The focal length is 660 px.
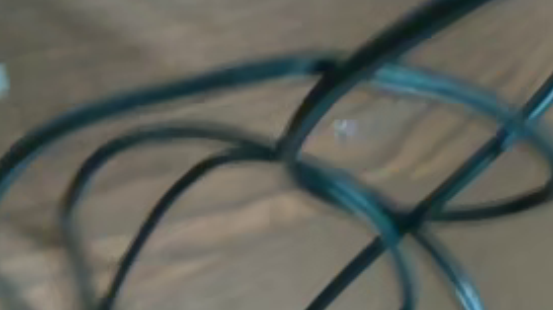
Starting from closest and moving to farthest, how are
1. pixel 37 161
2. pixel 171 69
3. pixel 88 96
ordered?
1. pixel 37 161
2. pixel 88 96
3. pixel 171 69

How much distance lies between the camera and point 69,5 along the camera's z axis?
1.124 feet

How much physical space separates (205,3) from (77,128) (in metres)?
0.11

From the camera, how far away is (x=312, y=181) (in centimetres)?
37.0

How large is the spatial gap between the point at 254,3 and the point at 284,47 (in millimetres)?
33

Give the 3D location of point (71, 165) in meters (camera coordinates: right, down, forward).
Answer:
(-0.097, 0.005, 0.317)

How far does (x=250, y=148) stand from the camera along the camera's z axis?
0.36 m

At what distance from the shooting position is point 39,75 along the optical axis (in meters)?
0.32

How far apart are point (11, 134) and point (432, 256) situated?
0.813ft

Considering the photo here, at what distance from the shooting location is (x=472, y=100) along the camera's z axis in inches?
17.81

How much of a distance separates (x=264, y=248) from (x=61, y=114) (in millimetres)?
123

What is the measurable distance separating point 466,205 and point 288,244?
14.0cm

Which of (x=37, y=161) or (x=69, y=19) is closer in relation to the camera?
(x=37, y=161)

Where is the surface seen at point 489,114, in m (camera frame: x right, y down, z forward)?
(0.153, -0.029, 0.466)

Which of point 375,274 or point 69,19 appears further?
point 375,274

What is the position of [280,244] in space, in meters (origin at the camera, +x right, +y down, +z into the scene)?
(0.002, 0.048, 0.355)

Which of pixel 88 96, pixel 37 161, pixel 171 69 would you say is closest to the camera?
pixel 37 161

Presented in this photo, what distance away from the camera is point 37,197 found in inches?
12.00

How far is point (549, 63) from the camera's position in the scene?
1.715ft

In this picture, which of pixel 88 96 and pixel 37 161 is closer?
pixel 37 161

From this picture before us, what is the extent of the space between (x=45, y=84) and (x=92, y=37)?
3.7cm

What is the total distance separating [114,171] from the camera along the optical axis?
0.33m

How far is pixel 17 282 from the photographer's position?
0.951 feet
